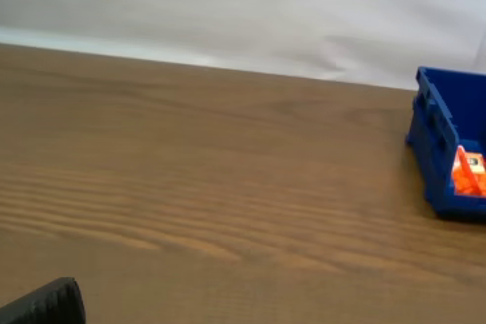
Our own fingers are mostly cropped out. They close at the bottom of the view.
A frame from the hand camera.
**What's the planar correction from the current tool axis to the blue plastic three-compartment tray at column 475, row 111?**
It's 18.5 cm right and 10.2 cm down.

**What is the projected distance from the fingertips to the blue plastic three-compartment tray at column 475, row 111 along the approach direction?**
Roughly 38.2 cm.

